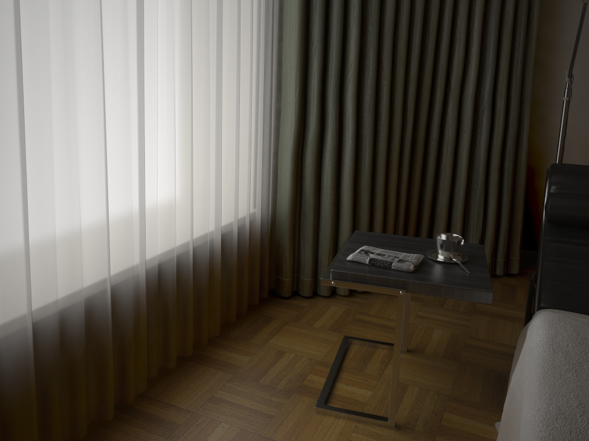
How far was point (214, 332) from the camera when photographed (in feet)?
7.68

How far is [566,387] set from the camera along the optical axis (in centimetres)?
130

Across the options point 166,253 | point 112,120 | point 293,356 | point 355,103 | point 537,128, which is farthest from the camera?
point 537,128

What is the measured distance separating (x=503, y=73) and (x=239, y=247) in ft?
5.79

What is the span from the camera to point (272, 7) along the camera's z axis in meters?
2.37

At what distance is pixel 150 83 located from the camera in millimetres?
1740

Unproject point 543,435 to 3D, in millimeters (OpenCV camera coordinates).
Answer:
(547, 469, 1214)

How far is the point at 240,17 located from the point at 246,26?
0.04 m

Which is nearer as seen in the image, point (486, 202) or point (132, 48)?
point (132, 48)

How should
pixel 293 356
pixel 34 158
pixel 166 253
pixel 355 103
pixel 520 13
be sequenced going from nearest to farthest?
pixel 34 158
pixel 166 253
pixel 293 356
pixel 355 103
pixel 520 13

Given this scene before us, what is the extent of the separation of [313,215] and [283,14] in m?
1.01

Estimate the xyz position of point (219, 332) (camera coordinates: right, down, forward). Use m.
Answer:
(-0.32, 0.48, 2.36)

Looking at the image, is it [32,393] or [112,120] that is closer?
[32,393]

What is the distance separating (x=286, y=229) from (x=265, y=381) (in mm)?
845

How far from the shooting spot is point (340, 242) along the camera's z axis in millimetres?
2805

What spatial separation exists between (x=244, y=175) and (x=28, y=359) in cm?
120

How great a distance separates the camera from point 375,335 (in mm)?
2485

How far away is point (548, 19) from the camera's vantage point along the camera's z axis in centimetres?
308

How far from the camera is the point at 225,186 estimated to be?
2.30 m

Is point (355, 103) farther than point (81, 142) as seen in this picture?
Yes

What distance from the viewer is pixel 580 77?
3085 mm

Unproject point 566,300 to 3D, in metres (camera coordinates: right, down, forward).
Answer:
(1.02, 0.30, 2.03)

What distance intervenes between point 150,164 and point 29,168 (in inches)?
18.2
